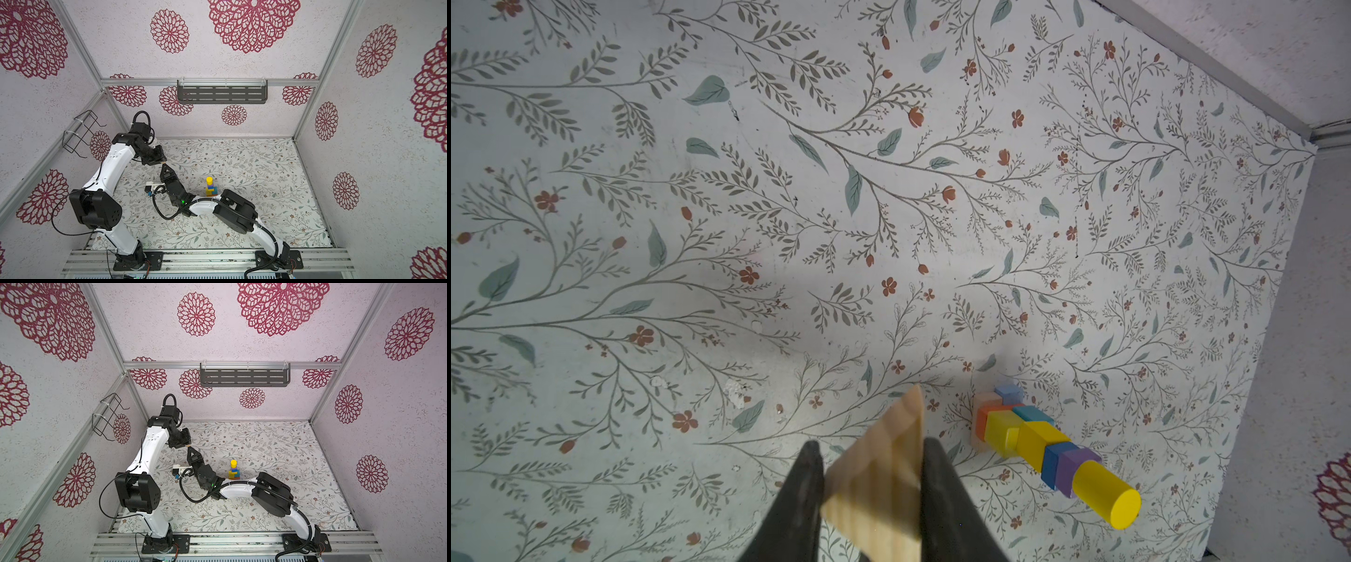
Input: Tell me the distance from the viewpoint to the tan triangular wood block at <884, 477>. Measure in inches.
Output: 3.4
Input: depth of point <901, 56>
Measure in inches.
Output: 11.2
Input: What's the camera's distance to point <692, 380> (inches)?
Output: 10.4
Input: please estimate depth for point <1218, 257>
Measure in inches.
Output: 18.6
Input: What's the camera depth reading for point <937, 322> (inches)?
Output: 13.1
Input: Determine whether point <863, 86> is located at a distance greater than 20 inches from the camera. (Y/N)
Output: N
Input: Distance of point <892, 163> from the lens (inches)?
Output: 11.6
